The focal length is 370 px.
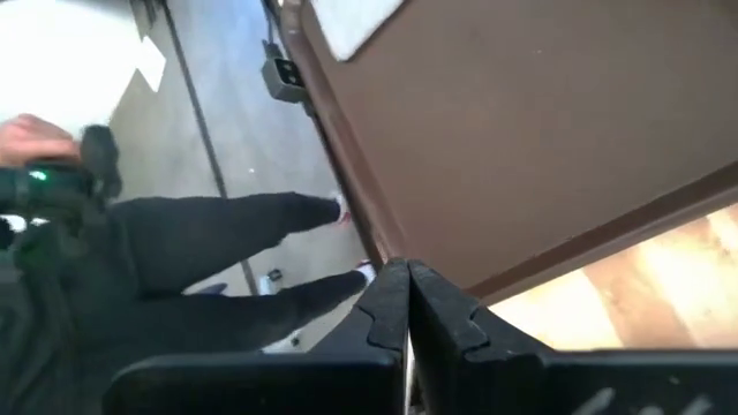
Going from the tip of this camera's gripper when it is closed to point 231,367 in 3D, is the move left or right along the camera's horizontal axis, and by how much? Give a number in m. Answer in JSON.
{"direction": "left", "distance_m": 0.024}

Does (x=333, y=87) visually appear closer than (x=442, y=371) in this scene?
No

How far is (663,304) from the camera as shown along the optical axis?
0.892 feet

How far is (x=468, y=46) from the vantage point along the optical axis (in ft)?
1.146

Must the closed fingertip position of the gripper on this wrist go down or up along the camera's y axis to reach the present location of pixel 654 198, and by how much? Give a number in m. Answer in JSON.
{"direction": "up", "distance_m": 0.026}

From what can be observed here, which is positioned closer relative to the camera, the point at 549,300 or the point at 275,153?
the point at 549,300

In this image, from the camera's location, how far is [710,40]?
24.7 cm

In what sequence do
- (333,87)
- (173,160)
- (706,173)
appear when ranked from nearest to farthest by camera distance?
1. (706,173)
2. (333,87)
3. (173,160)

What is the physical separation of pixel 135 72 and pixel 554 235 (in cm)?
356.2

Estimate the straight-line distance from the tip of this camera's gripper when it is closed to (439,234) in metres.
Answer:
0.272

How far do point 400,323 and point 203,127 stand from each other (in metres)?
2.561

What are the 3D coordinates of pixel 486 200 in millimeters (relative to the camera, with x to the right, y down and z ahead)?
(102, -8, 346)

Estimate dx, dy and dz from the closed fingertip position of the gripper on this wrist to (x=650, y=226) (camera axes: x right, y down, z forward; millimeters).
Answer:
(180, -6, 148)

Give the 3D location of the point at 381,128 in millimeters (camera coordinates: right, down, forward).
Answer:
(6, -89, 415)

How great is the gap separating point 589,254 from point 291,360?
0.986 feet

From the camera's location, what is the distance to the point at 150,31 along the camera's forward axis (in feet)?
9.050

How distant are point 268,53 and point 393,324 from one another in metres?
0.484

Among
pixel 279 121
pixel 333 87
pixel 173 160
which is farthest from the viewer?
pixel 173 160

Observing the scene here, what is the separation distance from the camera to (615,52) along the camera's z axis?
0.279m

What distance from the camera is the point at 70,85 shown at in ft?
9.535

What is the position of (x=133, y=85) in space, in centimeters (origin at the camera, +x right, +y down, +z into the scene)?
(-196.2, -99.4, 300.0)

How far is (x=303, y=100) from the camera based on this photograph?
1.569 ft

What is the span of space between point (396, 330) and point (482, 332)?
0.015 m

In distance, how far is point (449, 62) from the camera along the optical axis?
362 millimetres

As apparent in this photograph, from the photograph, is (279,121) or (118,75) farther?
(118,75)

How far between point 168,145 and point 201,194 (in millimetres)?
572

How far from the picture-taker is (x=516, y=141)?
0.328 metres
